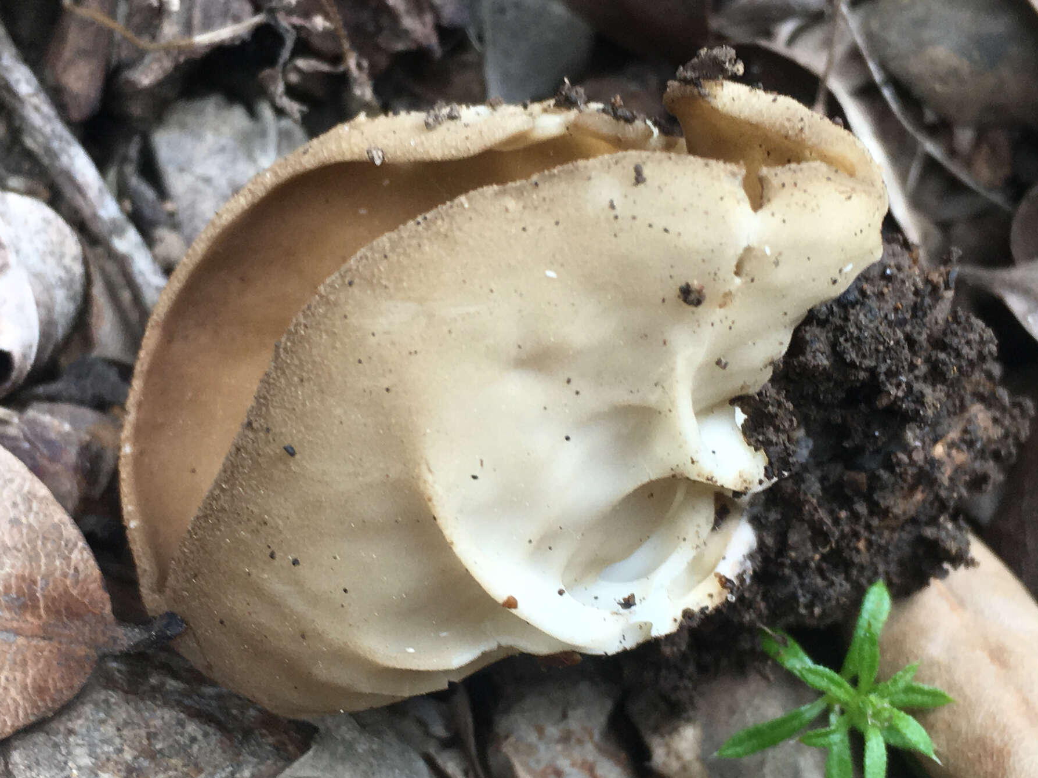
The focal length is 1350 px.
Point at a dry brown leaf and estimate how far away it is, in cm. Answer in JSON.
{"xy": [1, 284], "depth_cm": 9.7}
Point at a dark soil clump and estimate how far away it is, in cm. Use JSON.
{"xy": [859, 461], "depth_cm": 8.6}
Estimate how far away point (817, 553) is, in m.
0.088
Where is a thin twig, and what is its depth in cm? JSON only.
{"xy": [68, 163], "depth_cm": 10.2}
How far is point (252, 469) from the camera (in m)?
0.070
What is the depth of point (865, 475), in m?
0.086
